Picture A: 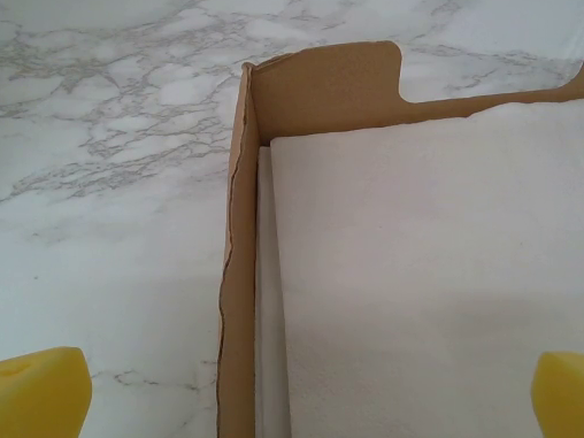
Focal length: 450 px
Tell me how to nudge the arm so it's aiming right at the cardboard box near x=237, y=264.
Left 0.8 inches / up 0.1 inches
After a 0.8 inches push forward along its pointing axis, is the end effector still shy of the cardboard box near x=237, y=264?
Yes
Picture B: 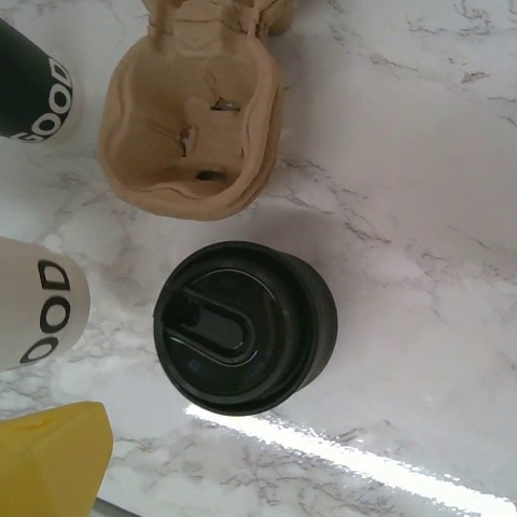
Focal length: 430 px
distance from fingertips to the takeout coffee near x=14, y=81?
11.6 inches
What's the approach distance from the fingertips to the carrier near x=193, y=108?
8.7 inches
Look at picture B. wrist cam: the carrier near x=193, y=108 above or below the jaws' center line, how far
Up 1.9 inches
